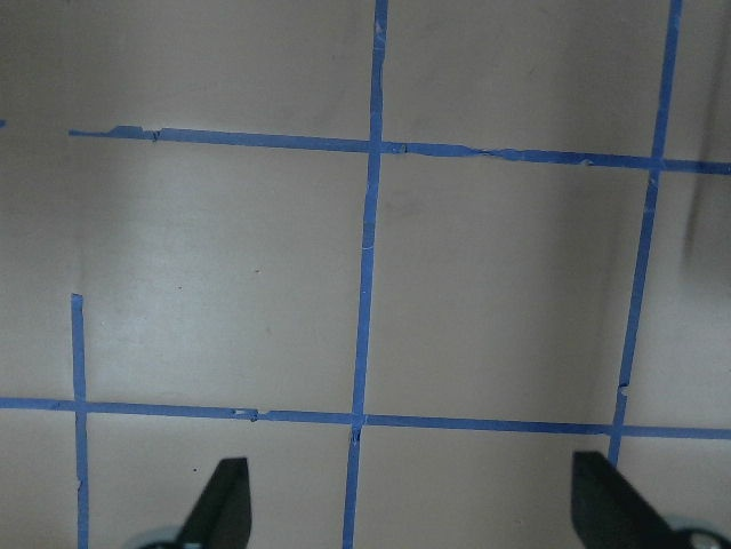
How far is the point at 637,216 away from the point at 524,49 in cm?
17.1

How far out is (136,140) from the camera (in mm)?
433

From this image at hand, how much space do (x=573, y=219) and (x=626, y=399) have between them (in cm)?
17.5

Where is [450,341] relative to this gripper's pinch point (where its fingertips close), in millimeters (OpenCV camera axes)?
(59, 2, 309)

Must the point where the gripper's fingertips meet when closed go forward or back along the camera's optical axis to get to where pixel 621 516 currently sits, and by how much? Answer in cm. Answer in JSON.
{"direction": "back", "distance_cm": 4.3}

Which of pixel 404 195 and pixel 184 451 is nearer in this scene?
pixel 404 195

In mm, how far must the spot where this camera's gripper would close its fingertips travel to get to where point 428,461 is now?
350

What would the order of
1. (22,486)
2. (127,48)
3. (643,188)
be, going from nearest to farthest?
1. (127,48)
2. (643,188)
3. (22,486)

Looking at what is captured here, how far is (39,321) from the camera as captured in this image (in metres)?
0.455

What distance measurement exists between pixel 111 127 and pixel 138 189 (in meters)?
0.053

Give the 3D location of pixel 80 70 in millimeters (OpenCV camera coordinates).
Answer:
(-234, -161, 422)

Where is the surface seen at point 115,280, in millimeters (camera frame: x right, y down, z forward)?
(-219, 8, 451)

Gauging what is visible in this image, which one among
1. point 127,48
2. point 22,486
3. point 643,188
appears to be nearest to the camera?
point 127,48

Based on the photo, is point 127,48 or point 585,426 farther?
point 585,426

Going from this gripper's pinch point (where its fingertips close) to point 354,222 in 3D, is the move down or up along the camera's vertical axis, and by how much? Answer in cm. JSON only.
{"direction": "up", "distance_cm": 10.1}

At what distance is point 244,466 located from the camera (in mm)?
141

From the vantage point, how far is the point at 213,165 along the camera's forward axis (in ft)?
1.436

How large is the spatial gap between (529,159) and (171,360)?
35.4 cm

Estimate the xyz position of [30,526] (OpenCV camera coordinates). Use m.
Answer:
(-0.318, 0.238, 0.487)

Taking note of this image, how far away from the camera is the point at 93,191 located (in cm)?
43.8

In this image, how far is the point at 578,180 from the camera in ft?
1.471

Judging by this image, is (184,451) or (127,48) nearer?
(127,48)

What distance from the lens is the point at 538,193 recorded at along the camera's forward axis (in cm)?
44.9

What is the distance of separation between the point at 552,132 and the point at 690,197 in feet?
0.441

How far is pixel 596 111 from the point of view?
0.439m

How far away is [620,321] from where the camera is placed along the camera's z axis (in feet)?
1.542

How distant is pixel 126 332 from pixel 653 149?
47.8cm
